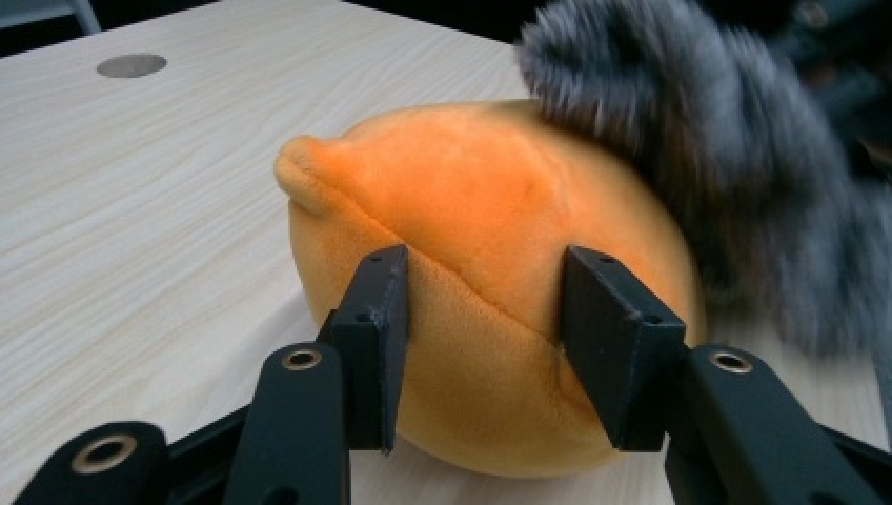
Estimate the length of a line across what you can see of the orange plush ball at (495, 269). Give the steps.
Physical size: about 8.8 cm
Edge pixels: (452, 105), (551, 477)
Size in the image = sqrt((551 - 452)^2 + (477 - 105)^2) = 385 px
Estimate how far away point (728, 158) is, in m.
0.113
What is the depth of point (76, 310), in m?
0.194
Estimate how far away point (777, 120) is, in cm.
10.9
